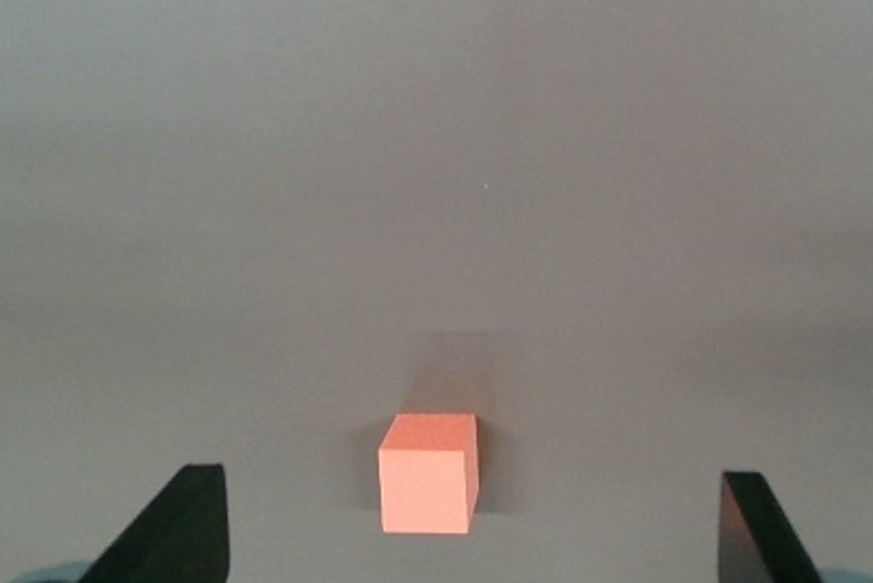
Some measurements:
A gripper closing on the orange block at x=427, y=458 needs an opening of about 2.7 inches.
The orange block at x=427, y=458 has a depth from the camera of 22.9 inches.
